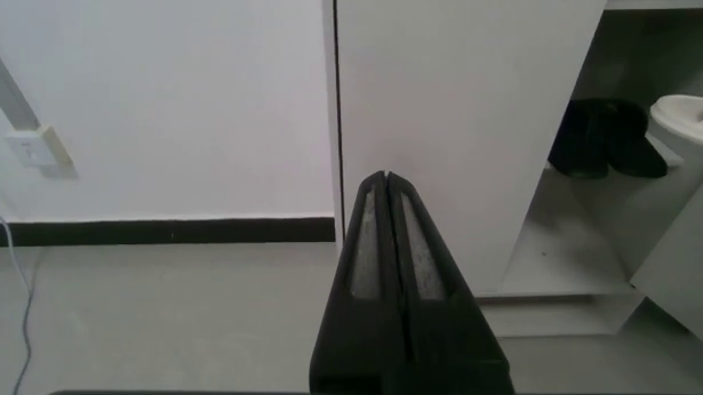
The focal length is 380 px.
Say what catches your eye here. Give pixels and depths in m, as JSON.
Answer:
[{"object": "floor", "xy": [162, 322], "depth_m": 0.709}]

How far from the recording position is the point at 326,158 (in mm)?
709

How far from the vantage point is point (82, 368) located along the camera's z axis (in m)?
0.652

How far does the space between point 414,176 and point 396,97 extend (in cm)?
9.9

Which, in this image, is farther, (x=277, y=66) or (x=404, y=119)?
(x=277, y=66)

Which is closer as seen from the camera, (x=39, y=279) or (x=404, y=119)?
(x=404, y=119)

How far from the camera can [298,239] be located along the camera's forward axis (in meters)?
0.820

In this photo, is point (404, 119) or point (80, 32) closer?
point (404, 119)

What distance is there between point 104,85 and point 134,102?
0.159 ft

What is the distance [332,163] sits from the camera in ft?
1.321

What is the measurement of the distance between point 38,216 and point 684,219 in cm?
114.3

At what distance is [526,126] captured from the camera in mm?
392

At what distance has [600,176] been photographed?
471 mm

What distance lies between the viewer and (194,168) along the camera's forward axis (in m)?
0.724

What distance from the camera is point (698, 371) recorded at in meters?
0.619

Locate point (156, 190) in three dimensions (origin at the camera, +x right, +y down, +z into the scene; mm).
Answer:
(-392, -15, 753)

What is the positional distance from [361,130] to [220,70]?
344mm

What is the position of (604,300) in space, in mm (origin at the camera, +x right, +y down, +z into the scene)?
(455, 187, 663)
